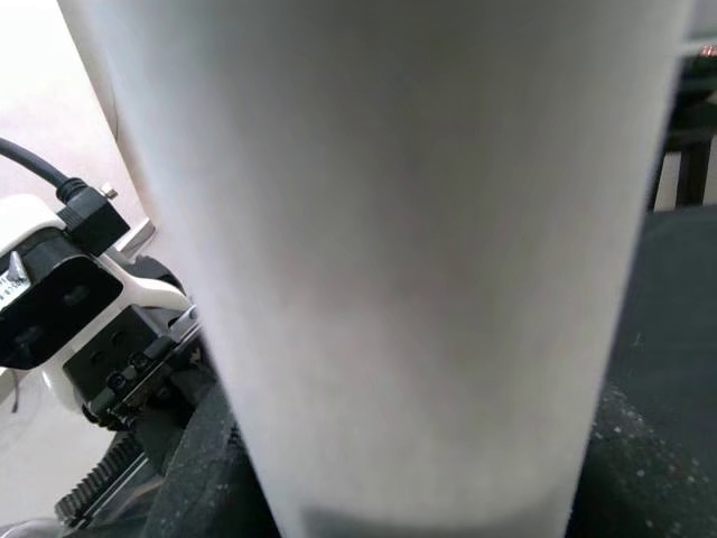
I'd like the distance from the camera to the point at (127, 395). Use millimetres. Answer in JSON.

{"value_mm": 187}

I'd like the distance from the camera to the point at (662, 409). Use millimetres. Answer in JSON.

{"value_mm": 284}

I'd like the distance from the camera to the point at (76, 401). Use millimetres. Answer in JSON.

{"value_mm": 189}

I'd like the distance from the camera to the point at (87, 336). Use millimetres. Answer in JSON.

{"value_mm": 188}

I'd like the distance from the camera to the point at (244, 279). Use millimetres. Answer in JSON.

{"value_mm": 50}

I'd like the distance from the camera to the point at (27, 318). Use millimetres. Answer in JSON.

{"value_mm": 163}

